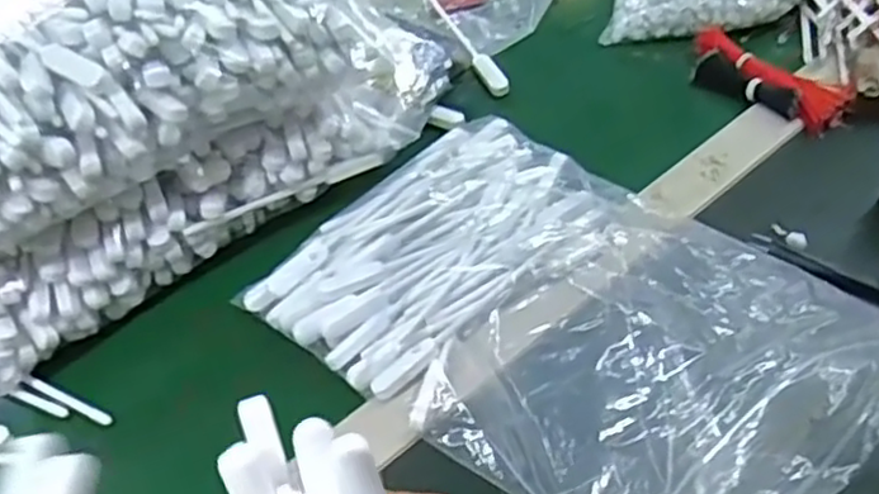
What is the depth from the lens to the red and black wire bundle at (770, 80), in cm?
59.4
